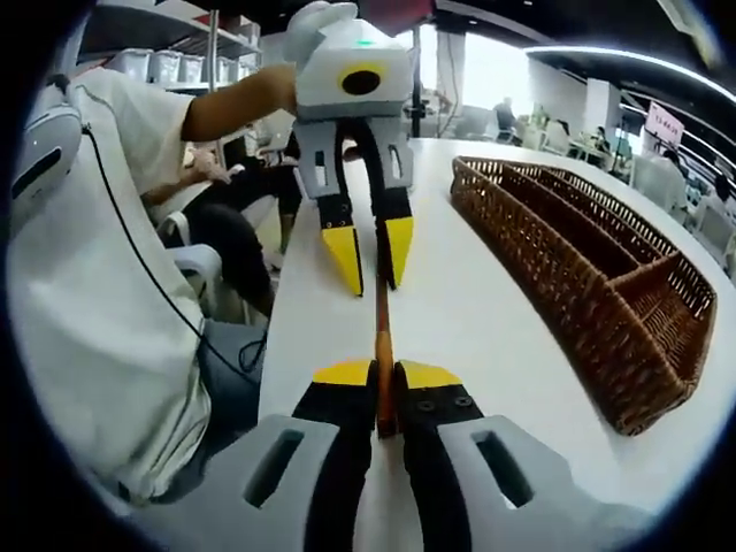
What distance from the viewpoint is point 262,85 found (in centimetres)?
18.5

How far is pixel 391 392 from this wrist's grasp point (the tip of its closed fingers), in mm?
26

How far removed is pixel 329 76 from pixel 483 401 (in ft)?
0.64

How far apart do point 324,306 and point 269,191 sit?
98.7cm

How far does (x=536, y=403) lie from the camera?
0.09 m

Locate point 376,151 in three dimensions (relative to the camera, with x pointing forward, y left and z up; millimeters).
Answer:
(165, 3, 77)

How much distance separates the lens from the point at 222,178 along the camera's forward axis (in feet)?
2.78

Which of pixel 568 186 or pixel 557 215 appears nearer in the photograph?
pixel 557 215

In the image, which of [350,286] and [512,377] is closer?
[512,377]

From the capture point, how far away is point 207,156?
771 mm

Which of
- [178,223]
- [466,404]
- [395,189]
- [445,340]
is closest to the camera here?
[466,404]

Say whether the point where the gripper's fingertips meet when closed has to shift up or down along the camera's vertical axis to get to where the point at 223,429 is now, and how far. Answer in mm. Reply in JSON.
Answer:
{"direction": "down", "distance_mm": 206}

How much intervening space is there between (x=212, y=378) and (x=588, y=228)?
1.678 ft

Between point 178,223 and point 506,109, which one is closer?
point 178,223

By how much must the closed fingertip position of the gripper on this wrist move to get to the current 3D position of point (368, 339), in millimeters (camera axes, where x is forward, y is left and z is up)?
(9, 18, 7)

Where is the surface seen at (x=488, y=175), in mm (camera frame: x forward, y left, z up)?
(311, -153, 117)

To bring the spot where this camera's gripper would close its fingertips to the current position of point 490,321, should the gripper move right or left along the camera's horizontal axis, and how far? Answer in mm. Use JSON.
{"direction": "right", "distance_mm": 60}

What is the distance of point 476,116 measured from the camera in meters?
2.79

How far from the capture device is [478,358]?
12.3 cm

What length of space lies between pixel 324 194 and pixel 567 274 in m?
0.17

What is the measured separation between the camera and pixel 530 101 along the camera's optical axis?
3.31 m

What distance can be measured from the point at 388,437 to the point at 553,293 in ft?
0.46

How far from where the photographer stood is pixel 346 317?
0.491 feet

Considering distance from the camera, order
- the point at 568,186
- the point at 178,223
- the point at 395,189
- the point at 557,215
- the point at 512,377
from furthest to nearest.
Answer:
the point at 178,223 → the point at 568,186 → the point at 557,215 → the point at 395,189 → the point at 512,377

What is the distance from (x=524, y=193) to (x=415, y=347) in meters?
0.25

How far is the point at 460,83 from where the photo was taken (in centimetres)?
320.6

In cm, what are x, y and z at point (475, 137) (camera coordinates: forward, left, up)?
(287.7, -129.7, 164.1)
